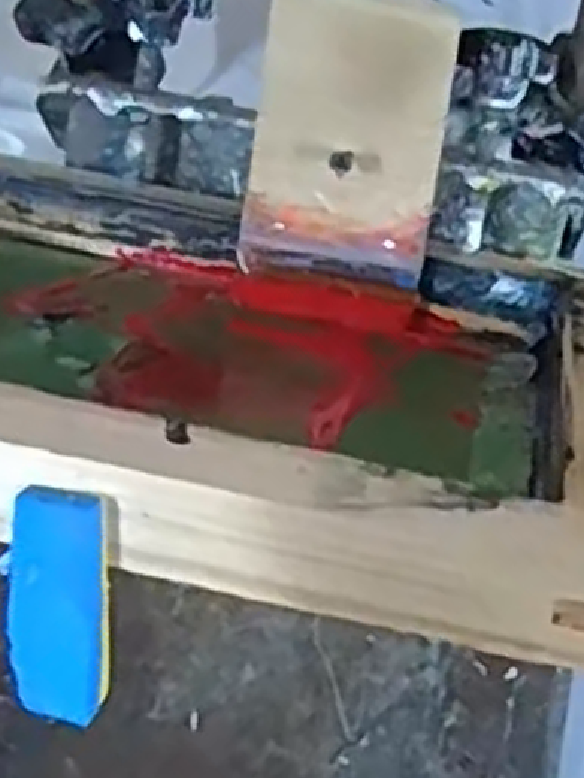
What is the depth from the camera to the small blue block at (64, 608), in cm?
24.3
